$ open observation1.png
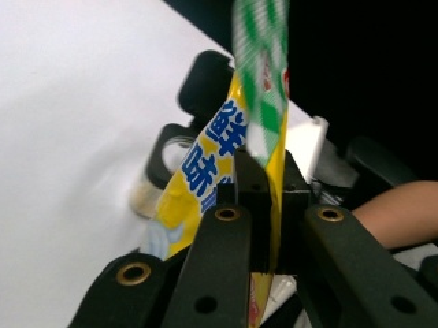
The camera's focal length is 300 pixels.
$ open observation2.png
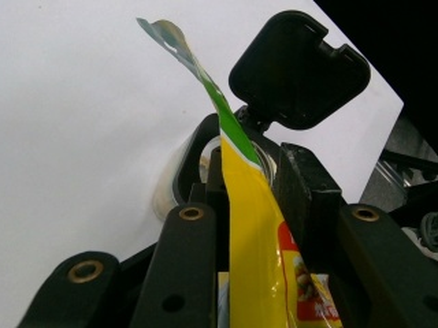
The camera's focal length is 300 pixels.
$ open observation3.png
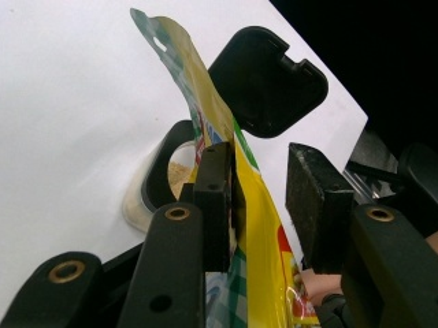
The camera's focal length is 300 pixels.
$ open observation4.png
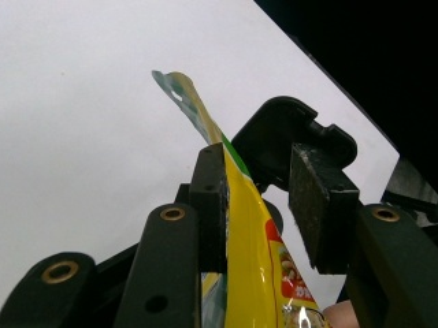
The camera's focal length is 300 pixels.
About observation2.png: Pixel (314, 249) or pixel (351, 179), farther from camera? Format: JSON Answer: {"estimate": "pixel (351, 179)"}
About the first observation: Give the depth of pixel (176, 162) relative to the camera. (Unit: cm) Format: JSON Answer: {"estimate_cm": 29}
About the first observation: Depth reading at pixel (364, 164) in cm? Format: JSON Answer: {"estimate_cm": 46}
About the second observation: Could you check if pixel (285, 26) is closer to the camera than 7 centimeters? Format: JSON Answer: {"estimate": false}
